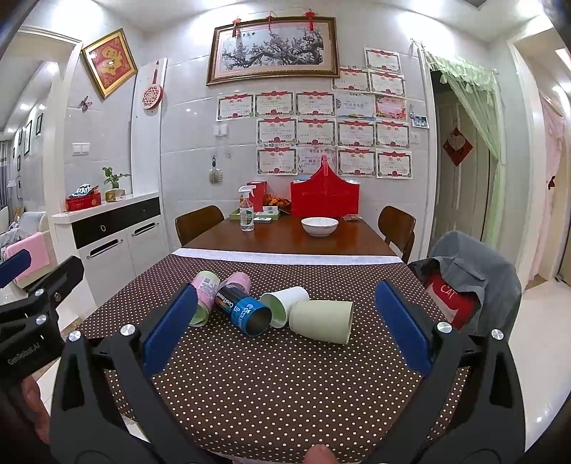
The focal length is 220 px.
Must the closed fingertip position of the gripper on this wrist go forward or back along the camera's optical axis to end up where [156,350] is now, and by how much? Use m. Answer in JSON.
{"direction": "back", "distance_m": 0.064}

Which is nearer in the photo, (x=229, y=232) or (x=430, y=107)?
(x=229, y=232)

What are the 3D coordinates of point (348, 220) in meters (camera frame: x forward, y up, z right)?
(1.249, 0.001, 0.357)

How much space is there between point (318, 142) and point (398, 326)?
57.70 inches

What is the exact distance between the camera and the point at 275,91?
136.2 cm

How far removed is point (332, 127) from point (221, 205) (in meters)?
0.976

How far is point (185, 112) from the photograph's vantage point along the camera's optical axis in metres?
1.454

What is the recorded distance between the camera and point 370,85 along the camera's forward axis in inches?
50.10

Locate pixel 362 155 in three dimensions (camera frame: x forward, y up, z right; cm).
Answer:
(141.0, 45.0, 51.5)

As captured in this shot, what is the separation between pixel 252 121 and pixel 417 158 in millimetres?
1222

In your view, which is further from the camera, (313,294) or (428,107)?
(428,107)

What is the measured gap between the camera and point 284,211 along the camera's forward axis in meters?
1.428

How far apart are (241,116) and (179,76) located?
0.718 meters

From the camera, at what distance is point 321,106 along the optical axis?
1357 mm

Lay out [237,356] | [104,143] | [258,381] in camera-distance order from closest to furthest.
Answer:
[258,381] → [237,356] → [104,143]

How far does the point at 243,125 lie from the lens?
4.736 ft

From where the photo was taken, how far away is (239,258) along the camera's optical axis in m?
0.742

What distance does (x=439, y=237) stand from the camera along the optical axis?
2.173 m

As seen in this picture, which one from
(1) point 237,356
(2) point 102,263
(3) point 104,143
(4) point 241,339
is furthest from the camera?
(3) point 104,143

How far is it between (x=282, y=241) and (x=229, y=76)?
1.306m

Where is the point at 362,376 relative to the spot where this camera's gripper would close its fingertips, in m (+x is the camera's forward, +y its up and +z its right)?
(0.140, -0.210, 0.117)

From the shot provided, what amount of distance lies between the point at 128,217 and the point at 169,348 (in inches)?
62.25

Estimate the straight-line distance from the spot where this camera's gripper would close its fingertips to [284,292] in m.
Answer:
0.317

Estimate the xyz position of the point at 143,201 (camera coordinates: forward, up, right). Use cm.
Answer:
(142.1, 14.3, -109.4)

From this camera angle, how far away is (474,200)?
1.597 metres

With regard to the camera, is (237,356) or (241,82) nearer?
(237,356)

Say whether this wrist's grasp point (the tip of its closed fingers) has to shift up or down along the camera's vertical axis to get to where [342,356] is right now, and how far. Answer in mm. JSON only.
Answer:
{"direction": "down", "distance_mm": 197}
